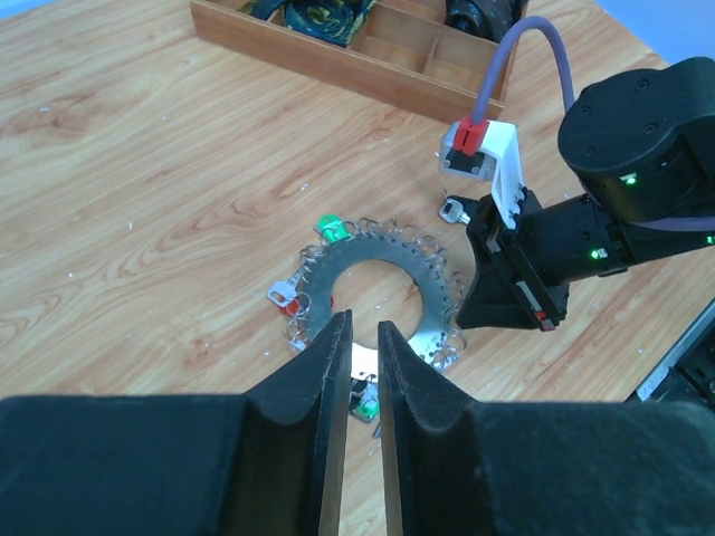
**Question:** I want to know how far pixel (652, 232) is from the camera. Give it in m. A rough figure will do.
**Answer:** 0.25

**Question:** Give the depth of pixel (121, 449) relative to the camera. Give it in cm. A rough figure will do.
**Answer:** 3

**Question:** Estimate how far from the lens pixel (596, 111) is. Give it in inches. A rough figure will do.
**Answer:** 9

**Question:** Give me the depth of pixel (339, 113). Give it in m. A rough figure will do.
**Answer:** 0.48

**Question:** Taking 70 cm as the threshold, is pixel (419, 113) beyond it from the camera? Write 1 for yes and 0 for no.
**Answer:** 0

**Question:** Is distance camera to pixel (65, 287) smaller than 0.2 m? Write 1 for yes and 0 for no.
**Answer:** 0

